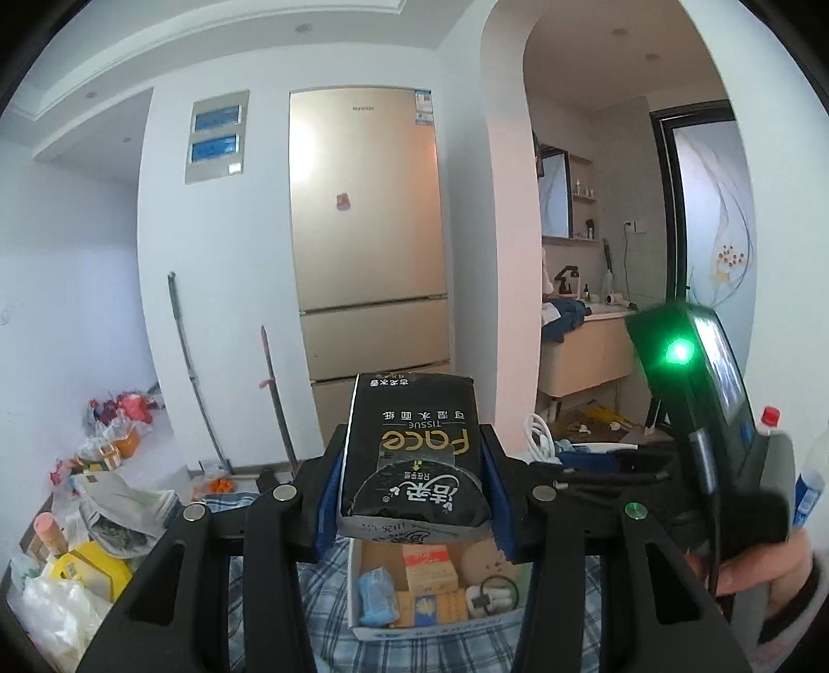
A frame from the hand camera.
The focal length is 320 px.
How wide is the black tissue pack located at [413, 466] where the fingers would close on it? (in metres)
Side to side, the width of the black tissue pack located at [413, 466] is about 0.044 m.
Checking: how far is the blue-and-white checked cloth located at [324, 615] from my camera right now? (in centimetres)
The distance between the lens and the blue-and-white checked cloth located at [324, 615] is 26.6 cm.
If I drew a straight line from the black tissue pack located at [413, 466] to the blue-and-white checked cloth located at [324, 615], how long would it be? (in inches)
The Euclidean distance from the black tissue pack located at [413, 466] to the blue-and-white checked cloth located at [324, 615] measures 13.6 in.
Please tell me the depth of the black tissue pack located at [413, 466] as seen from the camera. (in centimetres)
The camera sees the black tissue pack located at [413, 466] at a depth of 9.3 cm.
